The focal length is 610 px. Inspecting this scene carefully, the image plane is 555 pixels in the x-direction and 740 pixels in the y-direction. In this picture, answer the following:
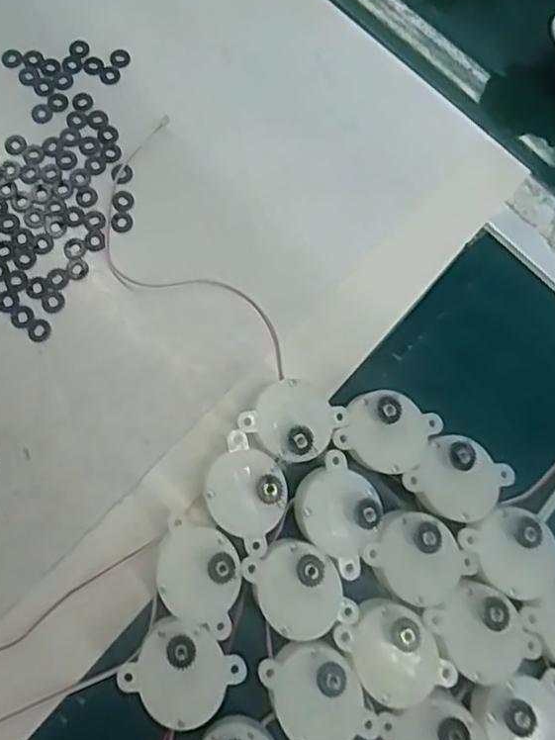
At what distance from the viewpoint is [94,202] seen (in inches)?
10.93

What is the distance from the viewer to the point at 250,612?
263mm

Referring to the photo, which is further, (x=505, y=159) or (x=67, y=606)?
(x=505, y=159)

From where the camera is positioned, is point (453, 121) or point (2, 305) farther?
point (453, 121)

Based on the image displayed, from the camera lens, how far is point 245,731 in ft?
0.847

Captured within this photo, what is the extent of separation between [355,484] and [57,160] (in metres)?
0.197

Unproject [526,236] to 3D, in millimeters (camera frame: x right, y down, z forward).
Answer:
(123, -71, 329)

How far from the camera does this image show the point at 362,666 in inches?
10.60

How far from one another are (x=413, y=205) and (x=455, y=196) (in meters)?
0.023

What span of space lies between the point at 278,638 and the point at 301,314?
0.425 feet

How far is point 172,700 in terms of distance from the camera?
252 mm

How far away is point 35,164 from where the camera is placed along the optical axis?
0.889ft

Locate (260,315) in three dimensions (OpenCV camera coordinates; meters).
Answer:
(-0.009, -0.028, 0.295)

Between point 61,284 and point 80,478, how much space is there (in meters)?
0.085

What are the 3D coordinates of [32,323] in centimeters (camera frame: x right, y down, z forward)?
(-11.2, -2.1, 26.8)

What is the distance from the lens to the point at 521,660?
0.285 metres

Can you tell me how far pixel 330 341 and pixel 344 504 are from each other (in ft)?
0.237

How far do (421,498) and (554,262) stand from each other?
142mm

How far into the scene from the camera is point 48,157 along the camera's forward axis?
0.273 meters

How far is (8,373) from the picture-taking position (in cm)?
26.4
